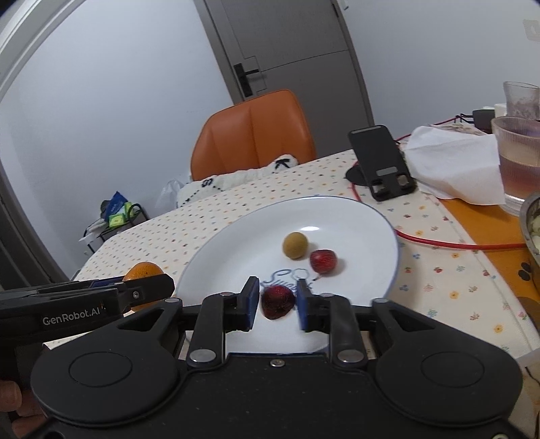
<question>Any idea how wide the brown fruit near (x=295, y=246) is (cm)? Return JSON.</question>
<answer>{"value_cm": 2.7}</answer>
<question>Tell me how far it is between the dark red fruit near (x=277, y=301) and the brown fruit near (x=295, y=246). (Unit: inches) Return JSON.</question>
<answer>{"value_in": 5.2}</answer>
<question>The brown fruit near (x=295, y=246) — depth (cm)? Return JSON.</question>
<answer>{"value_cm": 25.4}</answer>
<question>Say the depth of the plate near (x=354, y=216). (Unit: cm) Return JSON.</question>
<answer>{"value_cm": 24.7}</answer>
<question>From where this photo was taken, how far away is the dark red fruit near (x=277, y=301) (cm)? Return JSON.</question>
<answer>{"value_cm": 12.5}</answer>
